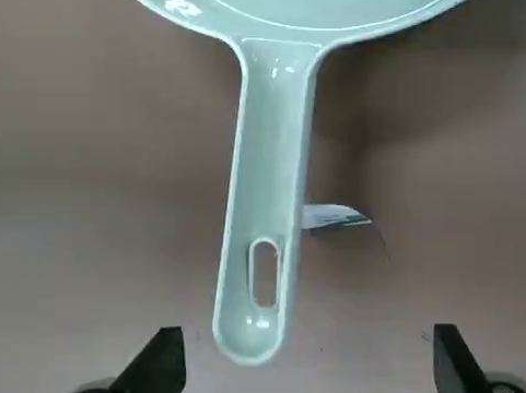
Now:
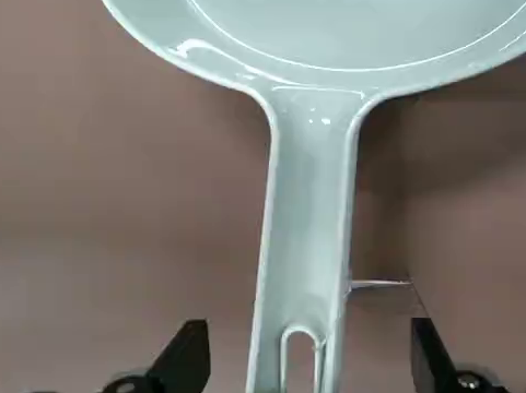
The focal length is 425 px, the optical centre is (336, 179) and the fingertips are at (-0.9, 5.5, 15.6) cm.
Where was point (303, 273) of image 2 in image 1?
[268, 199]
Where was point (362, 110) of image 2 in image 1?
[317, 55]
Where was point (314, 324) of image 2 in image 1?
[276, 236]
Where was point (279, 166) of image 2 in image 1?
[247, 105]
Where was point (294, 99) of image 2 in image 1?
[262, 49]
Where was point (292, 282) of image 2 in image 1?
[259, 206]
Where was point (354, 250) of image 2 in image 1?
[318, 185]
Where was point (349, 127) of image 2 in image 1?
[306, 69]
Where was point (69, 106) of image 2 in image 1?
[67, 57]
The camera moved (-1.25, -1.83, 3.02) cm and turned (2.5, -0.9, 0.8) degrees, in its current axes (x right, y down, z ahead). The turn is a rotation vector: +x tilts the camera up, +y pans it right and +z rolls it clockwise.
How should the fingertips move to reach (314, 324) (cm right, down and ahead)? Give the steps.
Same point in image 1: (276, 236)
Lens distortion: small
Corrected for the turn = (276, 236) rotated by (-2.5, 0.9, -0.8) degrees = (283, 256)
Disparity in y = 256 - 324 = -68 px
Pixels from centre = 256 - 179 = 77 px
Depth = (focal length · move down - pixels from centre · move ahead) / disparity = (425 · (-1.83) - 77 · 3.02) / (-68) = (-777.75 - 232.54) / (-68) = -1010.29 / (-68) = 14.9 cm
Right of the camera = (x - centre x) · depth / focal length = (314 - 336) · 14.9 / 425 = -0.8 cm
Down from the camera = (y - centre y) · depth / focal length = (324 - 179) · 14.9 / 425 = 5.1 cm
From the fingertips = (right, down, depth) - fingertips = (-0.8, 5.1, 14.9) - (-0.9, 5.5, 15.6) = (0.1, -0.4, -0.7) cm
Would closing now pinch that exact spot? yes
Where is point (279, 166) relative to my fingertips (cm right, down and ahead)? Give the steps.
Same point in image 1: (247, 105)
Lens distortion: small
Corrected for the turn = (247, 105) rotated by (-2.5, 0.9, -0.8) degrees = (254, 125)
Disparity in y = 125 - 166 = -41 px
Pixels from centre = 125 - 179 = -54 px
Depth = (focal length · move down - pixels from centre · move ahead) / disparity = (425 · (-1.83) - (-54) · 3.02) / (-41) = (-777.75 - (-163.08)) / (-41) = -614.67 / (-41) = 15.0 cm
Right of the camera = (x - centre x) · depth / focal length = (279 - 336) · 15.0 / 425 = -2.0 cm
Down from the camera = (y - centre y) · depth / focal length = (166 - 179) · 15.0 / 425 = -0.5 cm
From the fingertips = (right, down, depth) - fingertips = (-2.0, -0.5, 15.0) - (-0.9, 5.5, 15.6) = (-1.1, -6.0, -0.6) cm
Would closing now pinch that exact spot? no
